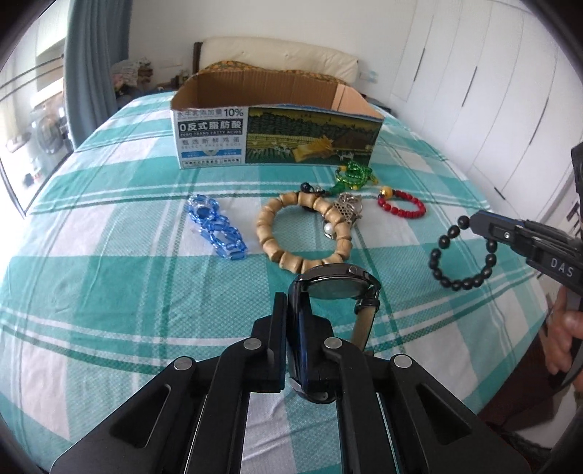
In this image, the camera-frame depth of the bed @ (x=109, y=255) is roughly 16 centimetres.
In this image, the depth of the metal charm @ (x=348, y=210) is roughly 22 centimetres.
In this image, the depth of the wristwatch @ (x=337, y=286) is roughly 11 centimetres.
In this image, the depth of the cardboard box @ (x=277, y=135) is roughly 25 centimetres.
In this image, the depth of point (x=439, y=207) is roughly 29 centimetres.
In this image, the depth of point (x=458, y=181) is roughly 38 centimetres.
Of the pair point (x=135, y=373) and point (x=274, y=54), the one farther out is point (x=274, y=54).
